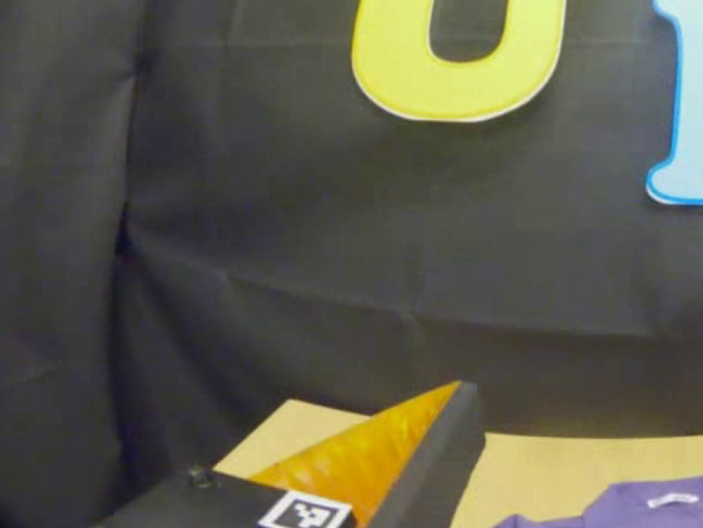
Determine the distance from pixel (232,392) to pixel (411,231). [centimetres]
They're about 57.0 cm apart.
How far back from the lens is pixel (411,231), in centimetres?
Roughly 71.1 cm from the viewpoint.
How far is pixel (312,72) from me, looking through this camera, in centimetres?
Somewhere near 76.1 cm.
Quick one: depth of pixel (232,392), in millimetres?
1011 mm from the camera.
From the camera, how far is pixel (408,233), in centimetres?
Depth: 71.4 cm.
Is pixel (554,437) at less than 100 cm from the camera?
Yes.
